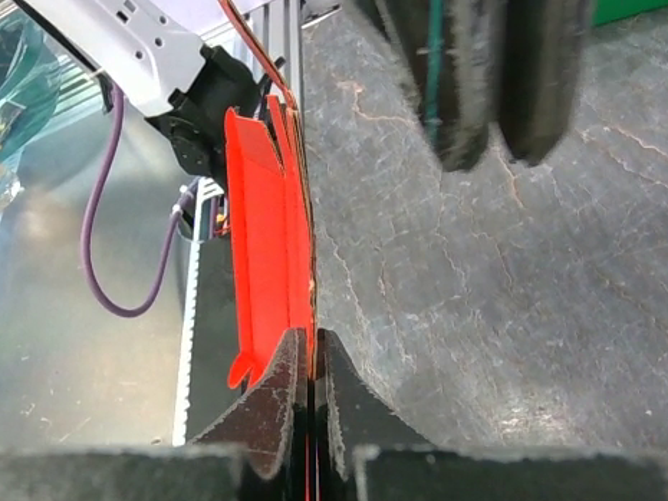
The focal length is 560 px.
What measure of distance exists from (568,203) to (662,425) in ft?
0.552

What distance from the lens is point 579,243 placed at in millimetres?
400

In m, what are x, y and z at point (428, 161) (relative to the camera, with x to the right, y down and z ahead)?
(0.083, -0.077, 0.496)

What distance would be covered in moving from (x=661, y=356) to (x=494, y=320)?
103 mm

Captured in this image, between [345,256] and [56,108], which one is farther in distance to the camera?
[56,108]

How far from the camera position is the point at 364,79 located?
1.930ft

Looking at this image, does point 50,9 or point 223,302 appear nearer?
point 50,9

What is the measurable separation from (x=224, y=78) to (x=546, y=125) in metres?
0.398

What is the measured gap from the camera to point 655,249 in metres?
0.375

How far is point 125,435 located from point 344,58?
17.42 inches

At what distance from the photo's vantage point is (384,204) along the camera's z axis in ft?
1.618

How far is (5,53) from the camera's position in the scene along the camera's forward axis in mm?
977

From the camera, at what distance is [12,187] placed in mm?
787

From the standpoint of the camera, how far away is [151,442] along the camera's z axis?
466 mm

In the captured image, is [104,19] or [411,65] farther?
[104,19]

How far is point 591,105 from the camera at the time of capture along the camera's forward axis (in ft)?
1.490

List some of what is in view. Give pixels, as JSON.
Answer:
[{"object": "red sheet", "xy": [265, 243]}]

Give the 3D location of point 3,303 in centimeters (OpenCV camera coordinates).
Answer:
(-39.9, 6.4, 66.1)
